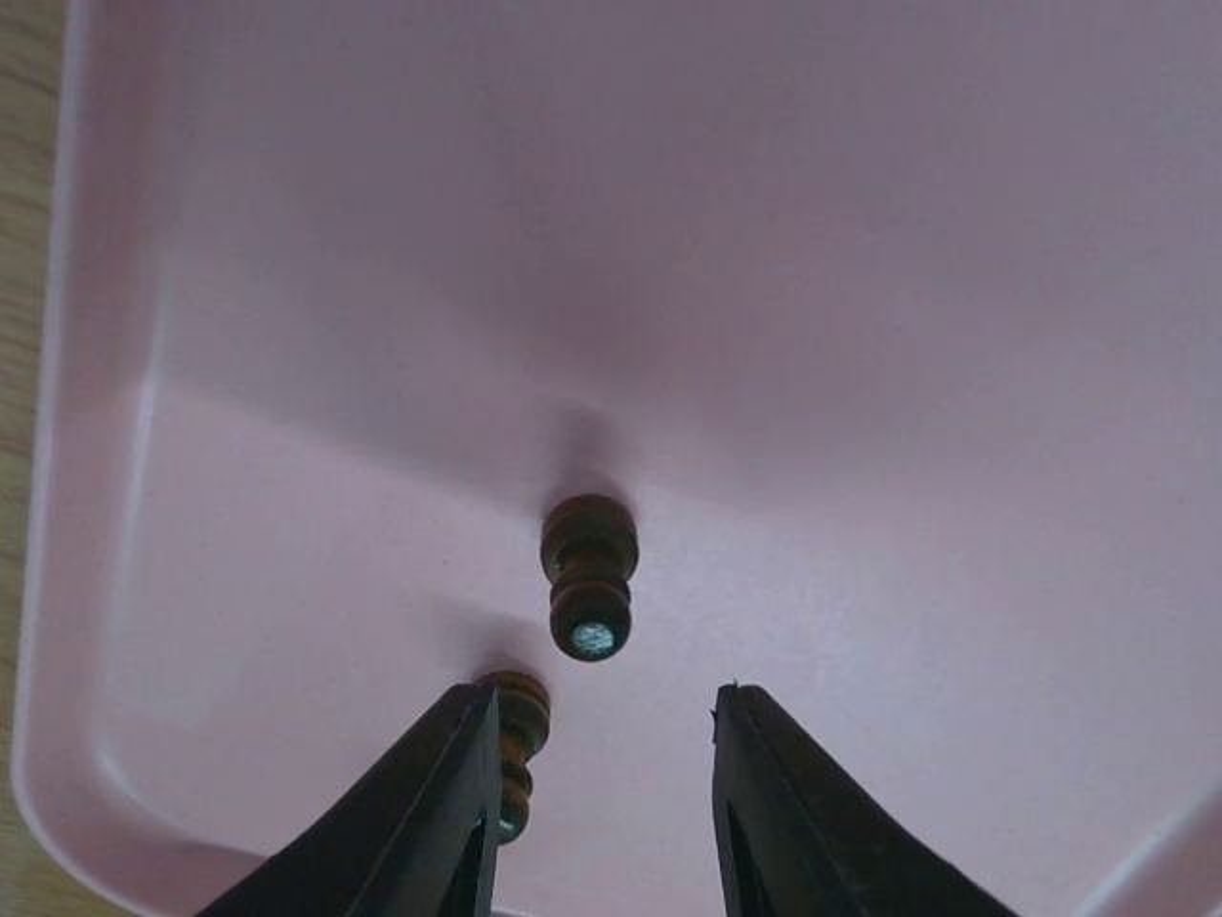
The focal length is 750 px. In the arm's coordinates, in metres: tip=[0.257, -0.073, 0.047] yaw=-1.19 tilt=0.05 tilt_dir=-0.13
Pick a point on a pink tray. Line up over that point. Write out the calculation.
Pink tray: at (850, 277)
Going straight down, the gripper lands at: (605, 591)
Error right in the picture ≈ 0.035 m
Error up in the picture ≈ 0.053 m
Picture right, in the arm's axes = (cos(yaw), sin(yaw)) = (cos(-1.19), sin(-1.19)) = (0.372, -0.928)
Picture up, in the arm's axes = (-sin(yaw), cos(yaw)) = (0.928, 0.372)
Move = error right × picture right + error up × picture up = 0.035 × (0.372, -0.928) + 0.053 × (0.928, 0.372) = (0.062, -0.013) m
Goal = tip + move = (0.257, -0.073) + (0.062, -0.013) = (0.319, -0.086) m
Distance to move = √(0.062² + (-0.013)²) = 0.063 m
Already lined up (within 0.02 m)? 0.063 ≥ 0.02, so no
